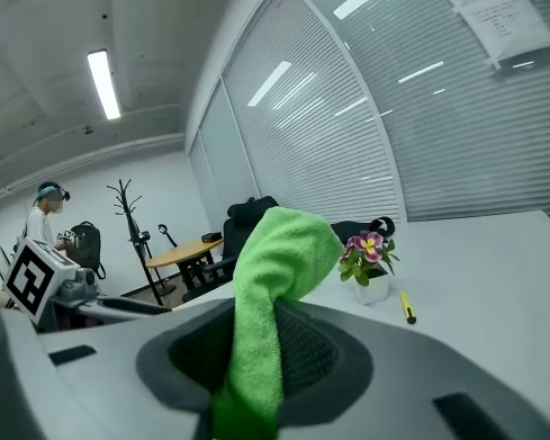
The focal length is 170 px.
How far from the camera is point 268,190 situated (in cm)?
140.9

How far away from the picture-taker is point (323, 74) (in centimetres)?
70.5

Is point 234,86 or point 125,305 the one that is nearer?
point 125,305

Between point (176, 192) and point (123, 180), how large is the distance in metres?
1.074

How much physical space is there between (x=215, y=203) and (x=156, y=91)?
2322 millimetres

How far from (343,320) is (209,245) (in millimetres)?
1697

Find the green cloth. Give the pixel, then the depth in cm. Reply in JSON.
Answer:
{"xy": [275, 257], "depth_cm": 11.2}

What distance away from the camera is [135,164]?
8.405 feet

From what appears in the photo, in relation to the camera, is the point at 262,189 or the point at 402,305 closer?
the point at 402,305

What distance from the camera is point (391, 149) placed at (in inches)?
24.40

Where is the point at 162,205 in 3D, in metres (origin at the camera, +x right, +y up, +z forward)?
(-2.157, 0.279, 2.850)

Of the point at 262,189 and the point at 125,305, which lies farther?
the point at 262,189

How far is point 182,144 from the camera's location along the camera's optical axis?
3089mm

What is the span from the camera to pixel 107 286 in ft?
7.047

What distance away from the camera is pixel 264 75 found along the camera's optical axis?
98.3 centimetres

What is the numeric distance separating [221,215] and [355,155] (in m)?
2.205

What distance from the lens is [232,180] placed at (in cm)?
187.4

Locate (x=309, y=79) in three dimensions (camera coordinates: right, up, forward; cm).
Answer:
(20.8, 76.7, 77.0)
